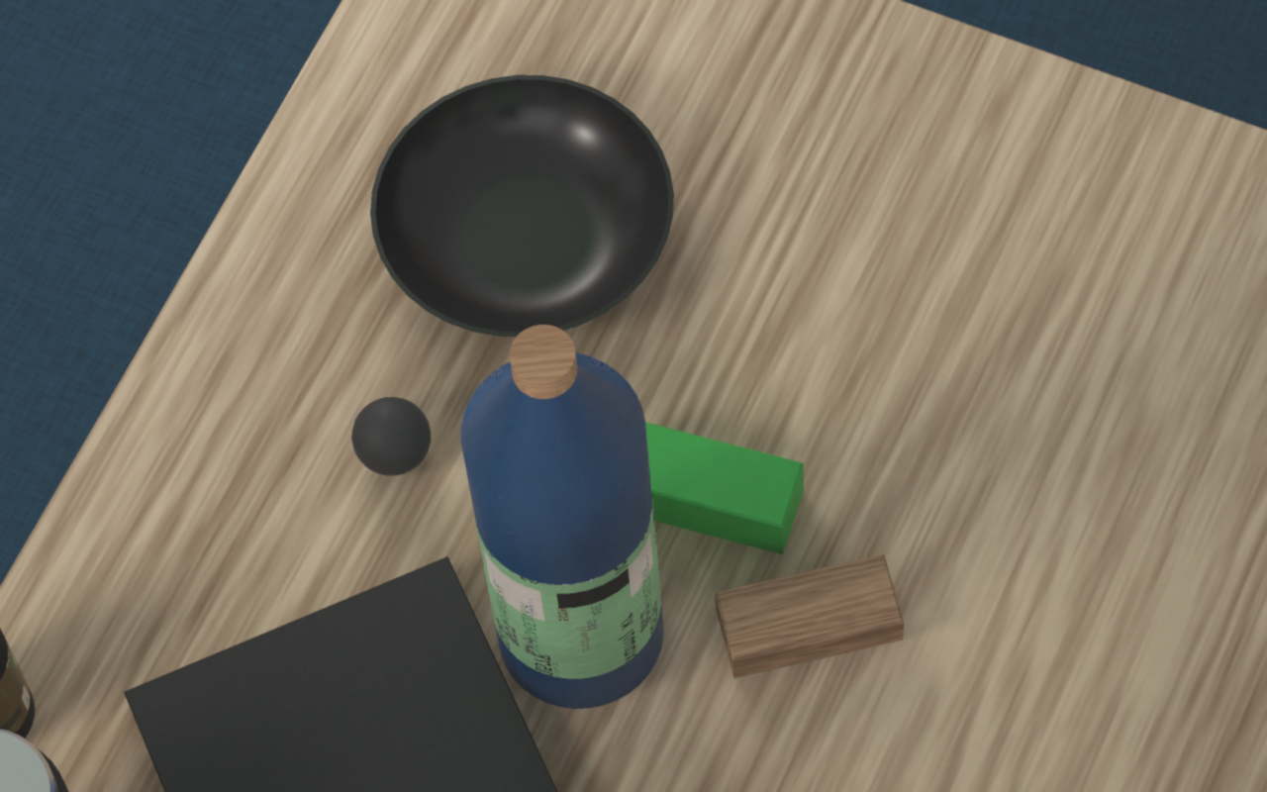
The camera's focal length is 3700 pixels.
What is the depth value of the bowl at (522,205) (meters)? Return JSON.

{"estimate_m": 2.08}

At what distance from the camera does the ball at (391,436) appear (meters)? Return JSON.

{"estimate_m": 1.97}

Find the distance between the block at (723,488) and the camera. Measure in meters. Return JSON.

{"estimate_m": 1.96}

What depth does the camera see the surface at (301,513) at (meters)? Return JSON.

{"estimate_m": 2.00}

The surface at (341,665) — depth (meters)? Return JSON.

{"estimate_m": 1.93}

